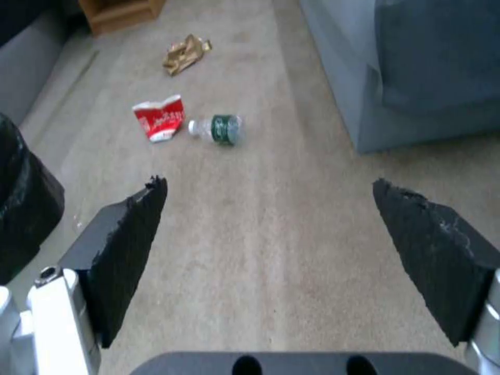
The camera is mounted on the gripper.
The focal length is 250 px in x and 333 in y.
<question>Quick question, how long is the gold wrapper at x=186, y=52 (cm)? A rough figure will do. Spell it out.</question>
<answer>Nineteen centimetres.</answer>
<question>Give me the depth of the bottle at x=223, y=129. Use cm. A rough figure will do. Spell it out.</question>
<answer>Sixty-eight centimetres.</answer>
<question>Estimate the real-world distance between the gold wrapper at x=186, y=52 and the bottle at x=223, y=129. Use cm. A rough figure will do. Spell it out.</question>
<answer>Fifty-one centimetres.</answer>
